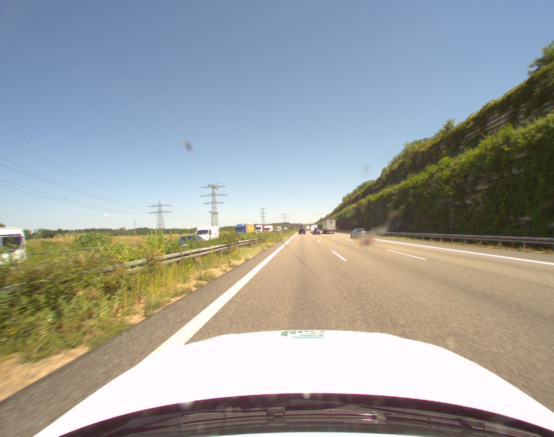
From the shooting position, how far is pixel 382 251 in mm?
16537

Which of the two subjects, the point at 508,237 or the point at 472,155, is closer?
the point at 508,237

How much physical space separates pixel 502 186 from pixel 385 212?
105 ft

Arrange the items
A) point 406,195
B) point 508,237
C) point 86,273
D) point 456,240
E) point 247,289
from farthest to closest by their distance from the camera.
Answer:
1. point 406,195
2. point 456,240
3. point 508,237
4. point 247,289
5. point 86,273

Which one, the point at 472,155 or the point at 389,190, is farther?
the point at 389,190

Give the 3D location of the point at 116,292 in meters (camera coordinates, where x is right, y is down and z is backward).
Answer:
(-3.07, 1.42, -5.54)

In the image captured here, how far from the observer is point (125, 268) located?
22.4 ft

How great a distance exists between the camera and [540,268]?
341 inches

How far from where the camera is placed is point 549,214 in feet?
55.0

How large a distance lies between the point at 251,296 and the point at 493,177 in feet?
85.3

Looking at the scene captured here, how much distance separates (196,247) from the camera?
1258 centimetres

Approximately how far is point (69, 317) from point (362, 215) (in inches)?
2935

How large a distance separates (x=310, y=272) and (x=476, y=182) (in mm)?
24512

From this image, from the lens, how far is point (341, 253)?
52.3 ft

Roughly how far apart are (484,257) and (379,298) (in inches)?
404

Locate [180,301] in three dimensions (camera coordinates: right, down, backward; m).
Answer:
(-2.05, 1.78, -6.08)

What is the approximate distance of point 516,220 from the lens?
63.7 feet

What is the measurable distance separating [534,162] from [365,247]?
13410mm

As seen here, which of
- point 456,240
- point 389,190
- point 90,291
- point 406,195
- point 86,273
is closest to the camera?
point 90,291

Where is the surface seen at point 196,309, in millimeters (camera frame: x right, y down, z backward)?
(-1515, 1743, -5372)

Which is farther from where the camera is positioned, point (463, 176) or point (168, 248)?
point (463, 176)

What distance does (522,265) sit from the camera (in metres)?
9.49

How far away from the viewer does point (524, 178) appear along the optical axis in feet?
62.9
